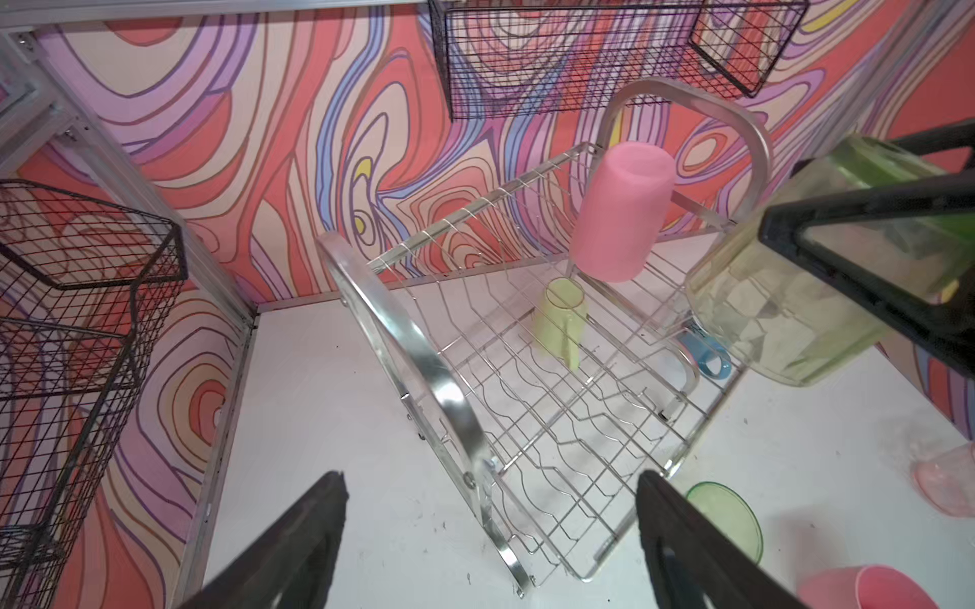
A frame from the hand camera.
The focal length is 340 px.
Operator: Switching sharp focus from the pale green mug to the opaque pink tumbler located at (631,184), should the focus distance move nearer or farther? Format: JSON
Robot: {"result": "nearer"}
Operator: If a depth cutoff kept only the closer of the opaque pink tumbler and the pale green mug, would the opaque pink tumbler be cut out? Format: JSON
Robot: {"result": "no"}
